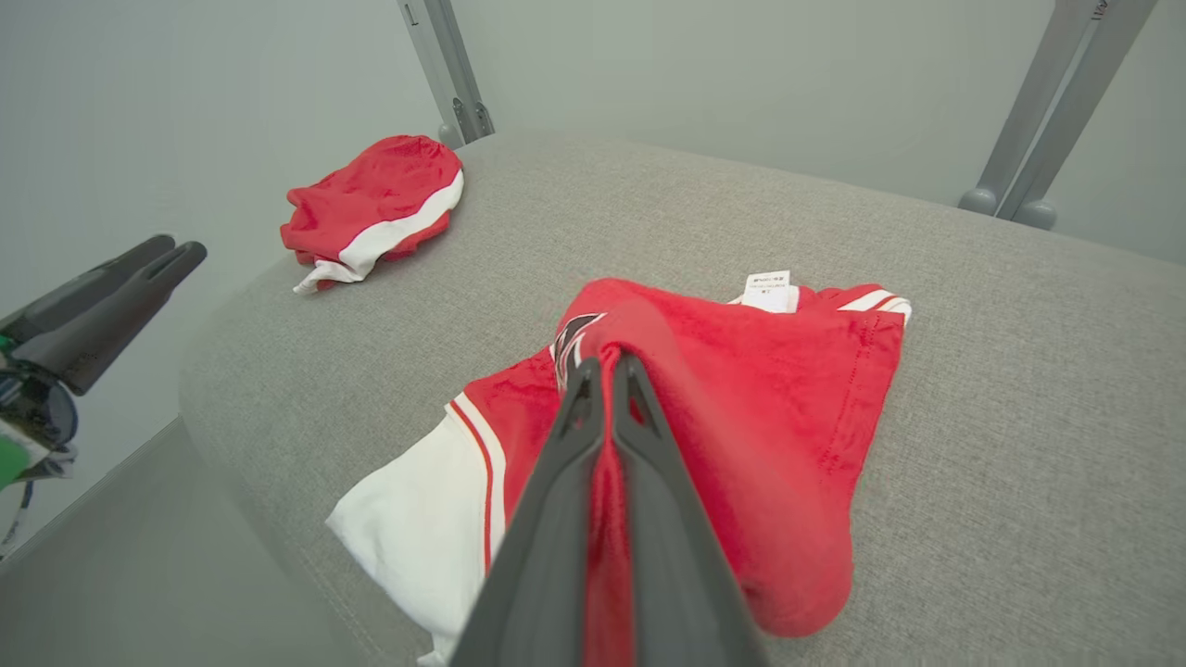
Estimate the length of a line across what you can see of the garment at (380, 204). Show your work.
Actual size ≈ 18.8 cm
Edges: (296, 252), (459, 161)
Size in the image = √((459 - 296)² + (252 - 161)²) = 187 px
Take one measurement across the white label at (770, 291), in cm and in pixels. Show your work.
Actual size ≈ 2.7 cm
Edges: (744, 291), (791, 291)
Size in the image = 791 - 744 = 47 px
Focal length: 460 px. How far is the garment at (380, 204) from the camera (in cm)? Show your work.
Depth = focal length · actual size / size in the image = 460 · 18.8 / 187 = 46.2 cm
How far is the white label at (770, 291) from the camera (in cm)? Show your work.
Depth = focal length · actual size / size in the image = 460 · 2.7 / 47 = 26.4 cm
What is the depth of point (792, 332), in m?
0.25
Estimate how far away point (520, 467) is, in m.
0.24
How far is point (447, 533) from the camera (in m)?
0.23
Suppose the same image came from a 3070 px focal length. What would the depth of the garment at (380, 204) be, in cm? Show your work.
Depth = focal length · actual size / size in the image = 3070 · 18.8 / 187 = 308.6 cm
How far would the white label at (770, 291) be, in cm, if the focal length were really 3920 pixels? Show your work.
Depth = focal length · actual size / size in the image = 3920 · 2.7 / 47 = 225.2 cm
